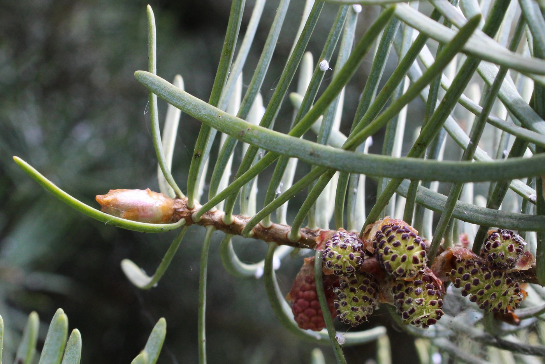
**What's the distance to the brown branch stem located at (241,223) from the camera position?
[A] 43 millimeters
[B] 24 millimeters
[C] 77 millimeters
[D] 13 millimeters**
[C] 77 millimeters

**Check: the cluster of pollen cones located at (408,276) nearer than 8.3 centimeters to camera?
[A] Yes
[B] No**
[A] Yes

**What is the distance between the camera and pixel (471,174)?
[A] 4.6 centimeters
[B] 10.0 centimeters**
[A] 4.6 centimeters

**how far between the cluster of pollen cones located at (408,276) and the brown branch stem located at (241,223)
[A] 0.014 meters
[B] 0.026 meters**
[B] 0.026 meters

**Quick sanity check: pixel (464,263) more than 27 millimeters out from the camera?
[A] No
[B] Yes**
[B] Yes

